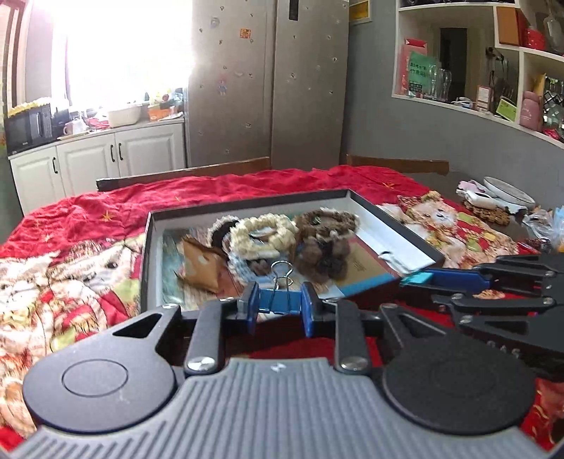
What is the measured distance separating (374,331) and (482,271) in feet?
0.435

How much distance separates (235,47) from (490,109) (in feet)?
4.038

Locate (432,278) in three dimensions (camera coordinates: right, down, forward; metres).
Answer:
(0.118, 0.042, 0.174)

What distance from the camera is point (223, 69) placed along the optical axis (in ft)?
3.673

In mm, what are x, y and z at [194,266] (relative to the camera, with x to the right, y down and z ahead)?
(-82, 41, 244)

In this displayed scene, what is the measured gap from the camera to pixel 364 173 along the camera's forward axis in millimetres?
632

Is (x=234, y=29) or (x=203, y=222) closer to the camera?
(x=203, y=222)

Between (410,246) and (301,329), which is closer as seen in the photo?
(301,329)

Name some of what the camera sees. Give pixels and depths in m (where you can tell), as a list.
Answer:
- white plate [507,192]
- shallow dark box [246,206]: 0.379 m
- tan pouch [202,263]: 0.246 m
- fridge [268,81]: 1.234 m
- blue binder clip [280,298]: 0.134 m

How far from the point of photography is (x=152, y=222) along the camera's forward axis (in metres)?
0.322

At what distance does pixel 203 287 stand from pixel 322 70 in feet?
4.744

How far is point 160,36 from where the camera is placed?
4.820ft

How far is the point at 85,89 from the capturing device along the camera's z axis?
4.677 ft

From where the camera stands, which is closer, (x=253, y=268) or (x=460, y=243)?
(x=253, y=268)

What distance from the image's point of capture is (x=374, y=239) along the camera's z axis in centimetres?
35.9

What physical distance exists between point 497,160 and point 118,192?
1215 millimetres

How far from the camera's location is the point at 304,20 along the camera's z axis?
1.117 metres

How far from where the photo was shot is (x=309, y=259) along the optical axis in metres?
0.264
